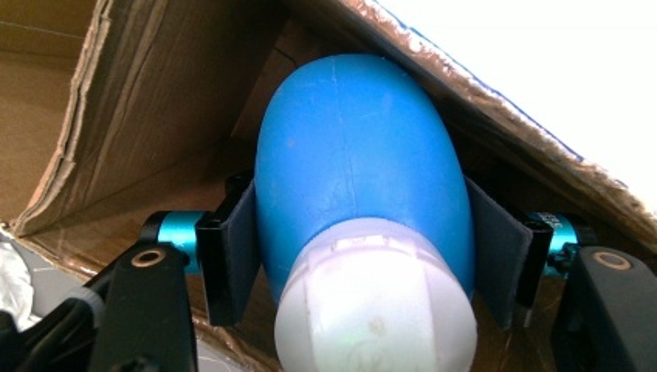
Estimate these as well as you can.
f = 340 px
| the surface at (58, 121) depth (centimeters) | 14.2 |
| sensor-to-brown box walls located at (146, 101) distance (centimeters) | 11.0 |
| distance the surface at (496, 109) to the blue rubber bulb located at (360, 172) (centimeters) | 3.2 |
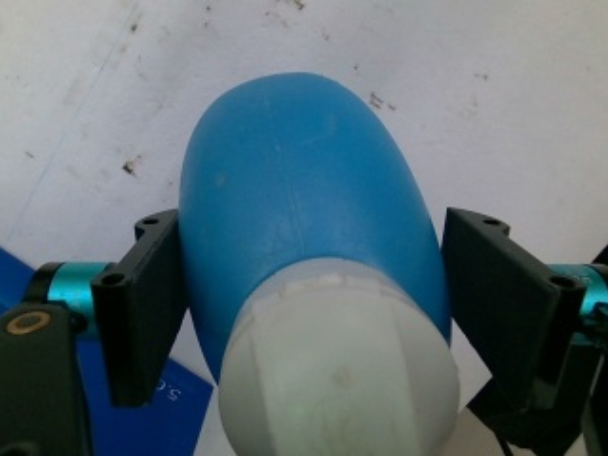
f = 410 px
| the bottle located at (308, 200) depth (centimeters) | 8.4 |
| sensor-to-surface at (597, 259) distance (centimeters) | 37.8 |
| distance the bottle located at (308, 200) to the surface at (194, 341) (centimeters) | 20.1 |
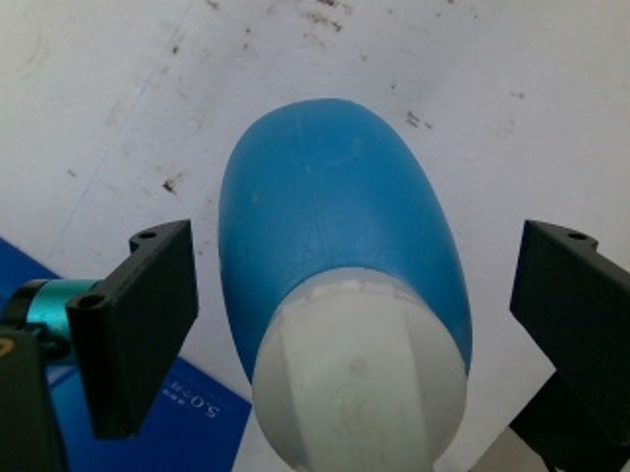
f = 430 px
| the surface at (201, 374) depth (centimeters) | 26.8 |
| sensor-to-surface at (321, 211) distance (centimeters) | 11.7 |
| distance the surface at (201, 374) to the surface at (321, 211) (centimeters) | 19.2 |
